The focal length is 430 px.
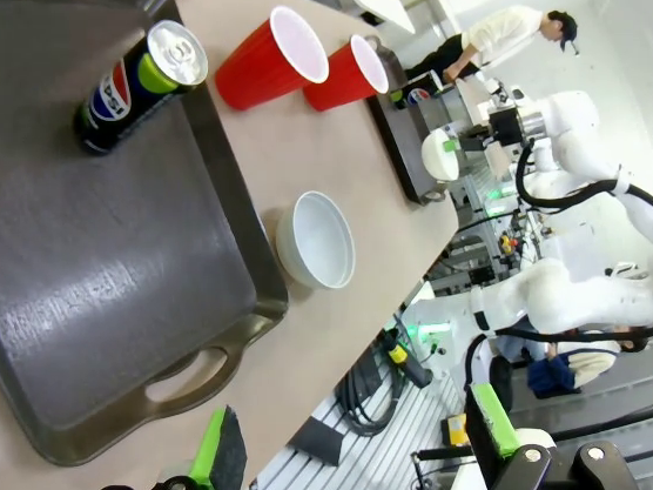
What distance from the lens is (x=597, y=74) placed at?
12.241 feet

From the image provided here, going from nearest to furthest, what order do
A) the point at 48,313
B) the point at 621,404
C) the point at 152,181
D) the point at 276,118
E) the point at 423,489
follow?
the point at 48,313
the point at 152,181
the point at 276,118
the point at 423,489
the point at 621,404

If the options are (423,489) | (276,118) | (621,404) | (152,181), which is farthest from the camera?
(621,404)

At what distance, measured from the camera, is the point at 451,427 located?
1097mm

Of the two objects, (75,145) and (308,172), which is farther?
(308,172)

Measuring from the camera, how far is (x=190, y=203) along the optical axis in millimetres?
385

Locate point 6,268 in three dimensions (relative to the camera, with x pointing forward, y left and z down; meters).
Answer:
(0.227, 0.213, 0.016)

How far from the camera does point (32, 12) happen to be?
0.267 m

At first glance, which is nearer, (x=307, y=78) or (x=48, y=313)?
(x=48, y=313)

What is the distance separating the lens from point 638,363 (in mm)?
3165

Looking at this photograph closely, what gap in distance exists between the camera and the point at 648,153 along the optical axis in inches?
142.42

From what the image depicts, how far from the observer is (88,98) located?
0.925 ft

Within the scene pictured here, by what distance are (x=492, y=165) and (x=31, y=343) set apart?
248.3 centimetres

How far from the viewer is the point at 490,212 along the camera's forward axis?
2.317 meters

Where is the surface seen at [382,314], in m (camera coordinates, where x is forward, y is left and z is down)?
(0.631, -0.084, 0.104)

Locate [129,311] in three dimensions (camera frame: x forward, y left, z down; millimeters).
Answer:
(306, 154, 52)

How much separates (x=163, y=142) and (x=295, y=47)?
6.57 inches

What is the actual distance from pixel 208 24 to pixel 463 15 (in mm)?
3720

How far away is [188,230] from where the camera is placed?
37.4cm

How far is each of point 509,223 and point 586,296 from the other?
177.1 centimetres

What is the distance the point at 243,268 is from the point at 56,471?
26.1 cm

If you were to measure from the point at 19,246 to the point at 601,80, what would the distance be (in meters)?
5.060

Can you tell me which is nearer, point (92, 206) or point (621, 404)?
point (92, 206)
